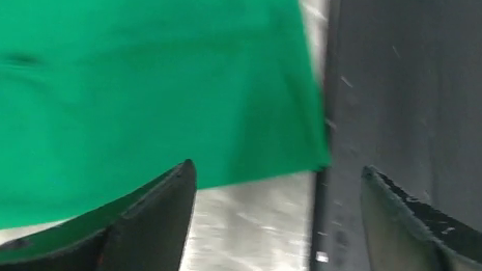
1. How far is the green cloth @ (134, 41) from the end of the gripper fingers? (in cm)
approx. 14.1 centimetres
